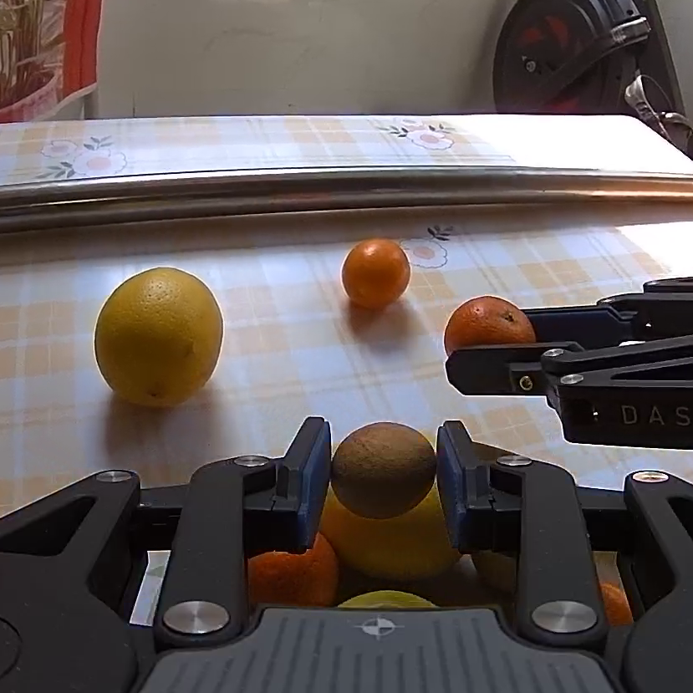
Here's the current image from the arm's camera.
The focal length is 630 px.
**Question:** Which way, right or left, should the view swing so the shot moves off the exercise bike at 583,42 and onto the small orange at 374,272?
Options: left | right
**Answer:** left

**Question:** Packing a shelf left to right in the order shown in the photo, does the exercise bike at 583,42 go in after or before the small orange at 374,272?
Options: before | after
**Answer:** after

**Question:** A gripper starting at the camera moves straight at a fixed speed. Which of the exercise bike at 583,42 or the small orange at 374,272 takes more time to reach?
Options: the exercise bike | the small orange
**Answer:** the exercise bike

